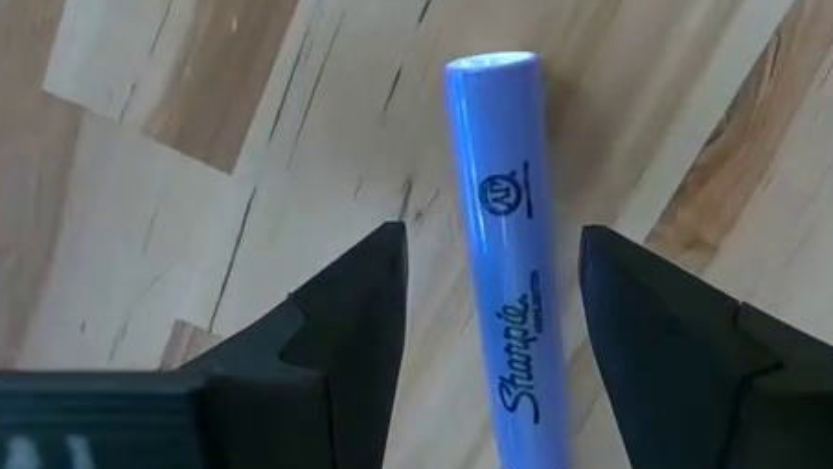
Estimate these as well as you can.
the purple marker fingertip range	0.5 cm
